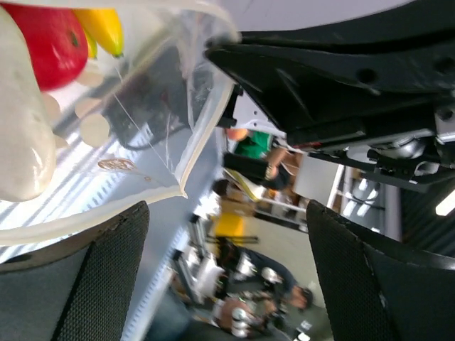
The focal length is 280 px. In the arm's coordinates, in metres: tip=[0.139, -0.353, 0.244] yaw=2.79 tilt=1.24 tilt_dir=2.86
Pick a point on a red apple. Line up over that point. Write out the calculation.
Red apple: pixel (52, 32)
Spot straight below the gripper: left of the picture
Gap right in the picture ≈ 0.089 m
Gap up in the picture ≈ 0.039 m
Picture right, in the arm's axes = (cos(yaw), sin(yaw)) = (cos(2.79), sin(2.79)) = (-0.939, 0.344)
Picture up, in the arm's axes = (-sin(yaw), cos(yaw)) = (-0.344, -0.939)
Move = gap right × picture right + gap up × picture up = 0.089 × (-0.939, 0.344) + 0.039 × (-0.344, -0.939) = (-0.097, -0.006) m
New position = tip + move = (0.139, -0.353) + (-0.097, -0.006) = (0.042, -0.359) m
Length of the move = √((-0.097)² + (-0.006)²) = 0.097 m
Lined up already (within 0.02 m)? 0.097 ≥ 0.02, so no
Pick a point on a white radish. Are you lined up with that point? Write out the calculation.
White radish: pixel (27, 142)
Spot straight below the gripper: left of the picture
Gap right in the picture ≈ -0.011 m, ignoring height (the point only appears right of the landing spot because of the viewpoint)
Gap up in the picture ≈ 0.022 m
Picture right, in the arm's axes = (cos(yaw), sin(yaw)) = (cos(2.79), sin(2.79)) = (-0.939, 0.344)
Picture up, in the arm's axes = (-sin(yaw), cos(yaw)) = (-0.344, -0.939)
Move = gap right × picture right + gap up × picture up = -0.011 × (-0.939, 0.344) + 0.022 × (-0.344, -0.939) = (0.003, -0.024) m
New position = tip + move = (0.139, -0.353) + (0.003, -0.024) = (0.142, -0.377) m
Length of the move = √(0.003² + (-0.024)²) = 0.024 m
Lined up (within 0.02 m)? 0.024 ≥ 0.02, so no
